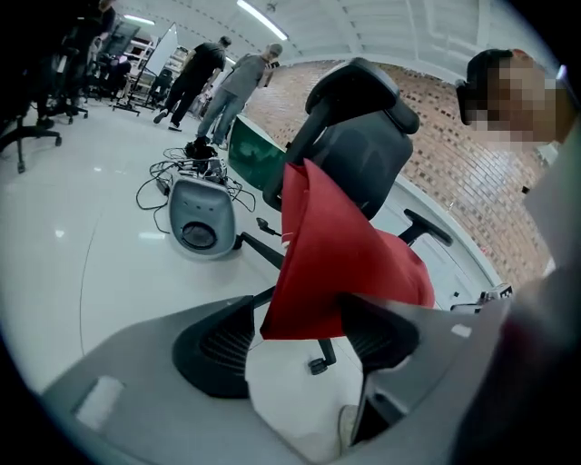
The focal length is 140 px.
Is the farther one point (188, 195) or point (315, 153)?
point (188, 195)

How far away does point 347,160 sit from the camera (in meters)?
0.47

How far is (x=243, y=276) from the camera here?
1.770 ft

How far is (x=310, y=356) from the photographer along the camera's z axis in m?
0.42

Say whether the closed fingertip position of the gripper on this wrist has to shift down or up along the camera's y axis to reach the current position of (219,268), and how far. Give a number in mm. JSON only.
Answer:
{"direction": "down", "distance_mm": 100}

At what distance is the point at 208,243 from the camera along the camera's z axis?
53.9 centimetres

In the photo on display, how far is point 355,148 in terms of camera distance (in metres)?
0.46

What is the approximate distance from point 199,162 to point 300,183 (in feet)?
2.91

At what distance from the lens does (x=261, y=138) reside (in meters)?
1.26

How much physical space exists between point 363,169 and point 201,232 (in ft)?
2.47

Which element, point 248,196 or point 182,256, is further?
point 248,196

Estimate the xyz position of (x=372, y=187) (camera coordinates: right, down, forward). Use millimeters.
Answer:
(344, -187, 541)

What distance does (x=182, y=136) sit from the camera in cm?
135.5

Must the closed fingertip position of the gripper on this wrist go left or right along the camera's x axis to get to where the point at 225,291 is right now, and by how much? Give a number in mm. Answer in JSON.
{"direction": "left", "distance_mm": 259}

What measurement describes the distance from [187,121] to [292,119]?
2.69 metres

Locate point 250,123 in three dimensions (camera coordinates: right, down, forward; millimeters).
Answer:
(-587, -1412, 1507)

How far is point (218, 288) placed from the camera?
437 millimetres

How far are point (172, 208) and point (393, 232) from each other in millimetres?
1105

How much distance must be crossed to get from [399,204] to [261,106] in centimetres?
333.0

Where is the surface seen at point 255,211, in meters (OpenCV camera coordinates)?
(-0.327, -0.160, 1.125)

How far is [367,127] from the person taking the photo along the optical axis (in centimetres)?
44.3

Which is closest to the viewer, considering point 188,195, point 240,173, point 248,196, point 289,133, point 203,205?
point 188,195

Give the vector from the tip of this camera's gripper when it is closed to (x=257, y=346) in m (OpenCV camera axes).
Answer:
(-0.133, 0.342, 0.264)

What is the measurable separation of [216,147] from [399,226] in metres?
2.18

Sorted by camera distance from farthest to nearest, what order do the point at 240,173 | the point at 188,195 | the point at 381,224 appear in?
the point at 240,173
the point at 381,224
the point at 188,195

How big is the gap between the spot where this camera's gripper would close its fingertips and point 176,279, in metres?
0.49

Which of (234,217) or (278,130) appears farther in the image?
(278,130)
